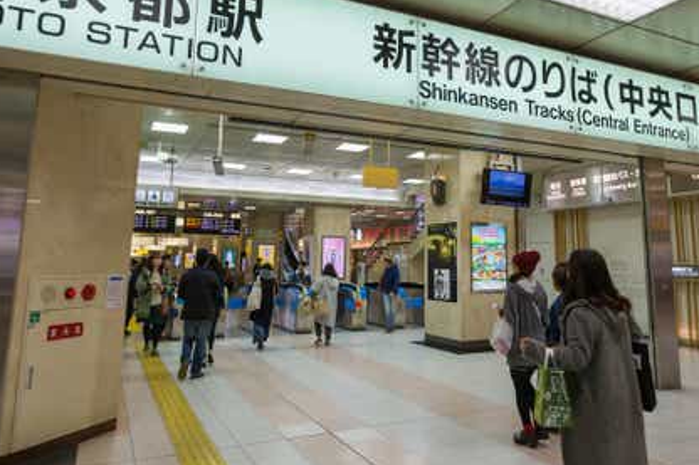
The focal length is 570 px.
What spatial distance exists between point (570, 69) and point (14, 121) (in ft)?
13.9

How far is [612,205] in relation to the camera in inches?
366

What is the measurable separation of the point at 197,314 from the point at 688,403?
204 inches

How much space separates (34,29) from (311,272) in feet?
37.0

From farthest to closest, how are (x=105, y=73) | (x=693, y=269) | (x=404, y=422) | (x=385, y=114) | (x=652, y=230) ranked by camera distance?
(x=693, y=269)
(x=652, y=230)
(x=404, y=422)
(x=385, y=114)
(x=105, y=73)

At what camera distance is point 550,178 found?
32.8 feet

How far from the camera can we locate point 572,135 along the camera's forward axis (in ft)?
15.5

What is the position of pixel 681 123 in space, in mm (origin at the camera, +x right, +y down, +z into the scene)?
(3266, -1074, 5316)

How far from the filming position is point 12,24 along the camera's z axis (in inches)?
123

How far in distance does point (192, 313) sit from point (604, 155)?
4849mm

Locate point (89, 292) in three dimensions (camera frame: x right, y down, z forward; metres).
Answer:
(-1.97, 0.43, 4.60)

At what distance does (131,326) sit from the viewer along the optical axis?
11358mm

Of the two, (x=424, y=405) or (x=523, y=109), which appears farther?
(x=424, y=405)

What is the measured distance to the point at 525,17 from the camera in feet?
14.3

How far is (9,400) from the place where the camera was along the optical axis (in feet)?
13.3

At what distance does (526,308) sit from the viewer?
14.4 ft

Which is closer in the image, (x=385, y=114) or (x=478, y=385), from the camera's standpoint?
(x=385, y=114)

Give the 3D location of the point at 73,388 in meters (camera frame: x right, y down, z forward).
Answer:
(-2.00, 1.11, 4.49)

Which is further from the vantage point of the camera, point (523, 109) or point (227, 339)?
point (227, 339)

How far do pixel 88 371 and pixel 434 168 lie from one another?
608 cm

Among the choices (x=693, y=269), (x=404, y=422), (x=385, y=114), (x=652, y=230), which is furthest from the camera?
(x=693, y=269)

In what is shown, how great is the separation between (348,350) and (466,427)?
169 inches

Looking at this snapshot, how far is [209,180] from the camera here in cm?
1279
